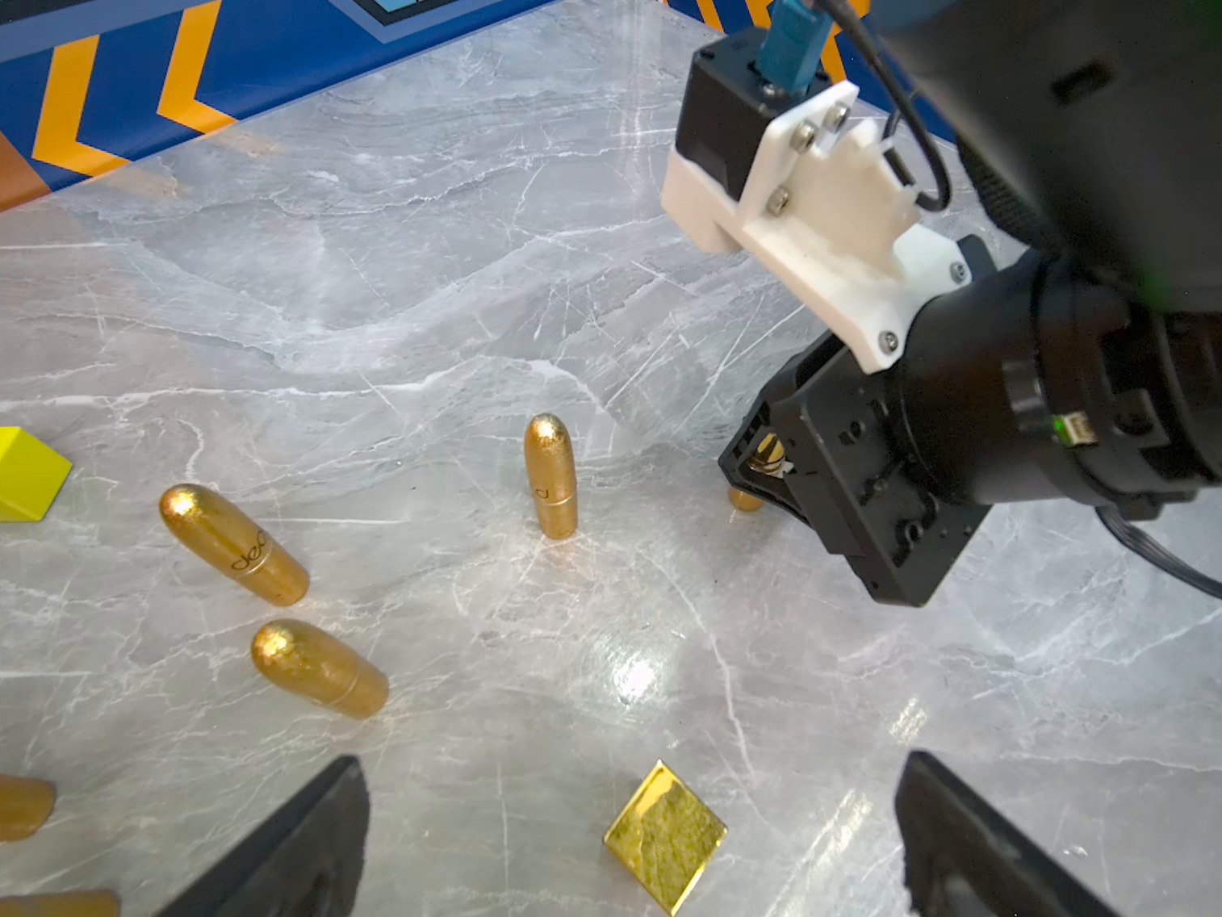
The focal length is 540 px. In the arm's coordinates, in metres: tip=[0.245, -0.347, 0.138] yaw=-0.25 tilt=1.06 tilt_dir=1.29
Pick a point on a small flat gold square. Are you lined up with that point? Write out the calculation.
Small flat gold square: at (667, 837)
Going straight down, the gripper lands at: (624, 804)
Error right in the image ≈ 0.010 m
Error up in the image ≈ -0.007 m
Image right, in the arm's axes = (cos(yaw), sin(yaw)) = (cos(-0.25), sin(-0.25)) = (0.969, -0.247)
Image up, in the arm's axes = (-sin(yaw), cos(yaw)) = (0.247, 0.969)
Move = error right * image right + error up * image up = 0.010 * (0.969, -0.247) + (-0.007) * (0.247, 0.969) = (0.008, -0.009) m
Target = tip + move = (0.245, -0.347) + (0.008, -0.009) = (0.253, -0.356) m
Distance to move = sqrt(0.008^2 + (-0.009)^2) = 0.012 m
Lined up (within 0.02 m)? 0.012 < 0.02, so yes
